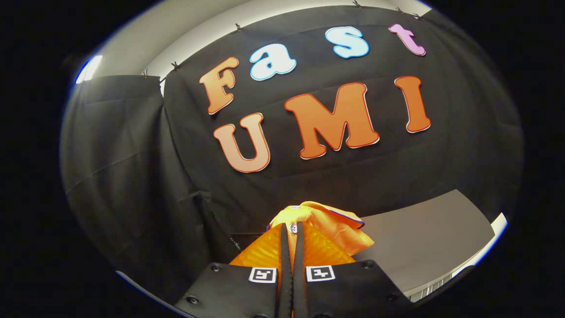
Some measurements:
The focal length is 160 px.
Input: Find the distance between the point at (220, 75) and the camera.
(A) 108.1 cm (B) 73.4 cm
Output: (B)
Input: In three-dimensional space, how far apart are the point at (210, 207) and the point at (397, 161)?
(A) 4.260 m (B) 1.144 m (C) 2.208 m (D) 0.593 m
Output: (B)
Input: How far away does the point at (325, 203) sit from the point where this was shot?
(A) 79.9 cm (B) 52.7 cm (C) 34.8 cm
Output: (A)
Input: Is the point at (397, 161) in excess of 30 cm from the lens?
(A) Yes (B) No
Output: (A)
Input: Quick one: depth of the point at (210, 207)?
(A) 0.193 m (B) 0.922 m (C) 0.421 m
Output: (B)
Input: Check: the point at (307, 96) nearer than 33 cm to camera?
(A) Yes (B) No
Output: (B)
